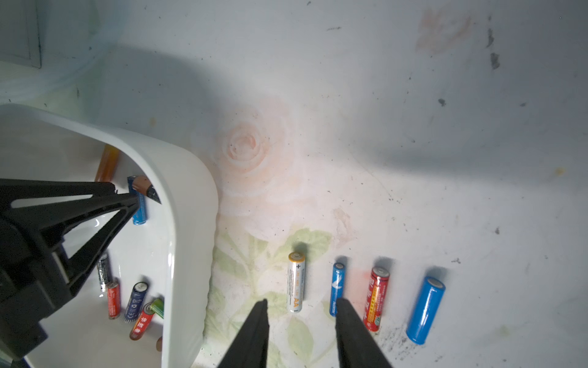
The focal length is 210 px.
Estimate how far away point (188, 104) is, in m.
0.175
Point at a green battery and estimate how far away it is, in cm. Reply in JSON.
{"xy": [158, 303], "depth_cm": 22.2}
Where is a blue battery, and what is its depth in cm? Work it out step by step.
Pixel: (433, 288)
Opposite edges: (414, 342), (436, 279)
Size in the image = √((436 − 414)² + (342 − 279)²) = 67 px
Real size ≈ 5.2 cm
Distance from the camera = focal length × real size ÷ size in the image = 210 × 5.2 ÷ 67 = 16.3 cm
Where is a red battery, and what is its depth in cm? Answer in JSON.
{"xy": [380, 275], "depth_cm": 16.0}
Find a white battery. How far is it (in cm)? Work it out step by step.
Pixel: (297, 259)
Opposite edges: (294, 312), (297, 252)
Size in the image = √((297 − 294)² + (312 − 252)²) = 60 px
Real size ≈ 5.0 cm
Distance from the camera = focal length × real size ÷ size in the image = 210 × 5.0 ÷ 60 = 17.5 cm
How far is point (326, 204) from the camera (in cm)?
16.7
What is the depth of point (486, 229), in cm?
14.6
